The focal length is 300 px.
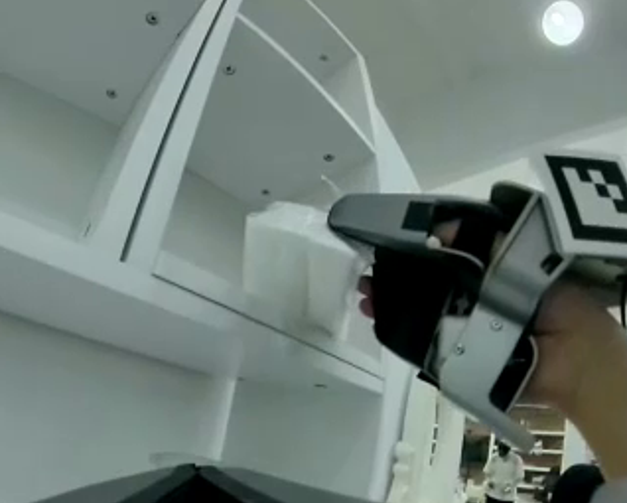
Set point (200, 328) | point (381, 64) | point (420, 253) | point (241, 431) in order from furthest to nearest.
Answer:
1. point (381, 64)
2. point (241, 431)
3. point (420, 253)
4. point (200, 328)

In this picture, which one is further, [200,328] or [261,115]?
[261,115]

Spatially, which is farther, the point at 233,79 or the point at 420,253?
the point at 233,79

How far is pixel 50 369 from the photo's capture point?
0.234m

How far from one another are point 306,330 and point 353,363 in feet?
0.258

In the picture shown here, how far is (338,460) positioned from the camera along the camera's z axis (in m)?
0.300

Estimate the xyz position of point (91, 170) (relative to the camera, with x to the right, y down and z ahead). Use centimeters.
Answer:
(-29.9, -13.2, 34.6)

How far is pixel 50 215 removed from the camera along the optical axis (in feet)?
0.928

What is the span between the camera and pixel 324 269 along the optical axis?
216 millimetres

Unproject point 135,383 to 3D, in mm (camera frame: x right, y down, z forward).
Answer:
(-229, 175, 319)

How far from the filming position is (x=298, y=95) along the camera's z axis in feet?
1.264

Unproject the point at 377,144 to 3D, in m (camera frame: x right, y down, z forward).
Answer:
(0.102, -0.162, 0.484)

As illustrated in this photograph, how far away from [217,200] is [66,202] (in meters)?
0.263

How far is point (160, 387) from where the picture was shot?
34.9 centimetres

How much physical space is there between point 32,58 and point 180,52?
29.3 cm

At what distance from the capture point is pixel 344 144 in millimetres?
455

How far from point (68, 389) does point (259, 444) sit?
0.277 metres

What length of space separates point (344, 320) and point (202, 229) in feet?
1.083

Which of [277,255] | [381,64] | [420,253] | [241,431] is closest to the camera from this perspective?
[420,253]

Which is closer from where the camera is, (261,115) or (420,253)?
(420,253)

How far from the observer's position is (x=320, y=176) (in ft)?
1.676

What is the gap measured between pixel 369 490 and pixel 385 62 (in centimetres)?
473.1

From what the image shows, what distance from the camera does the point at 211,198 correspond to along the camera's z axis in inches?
20.14
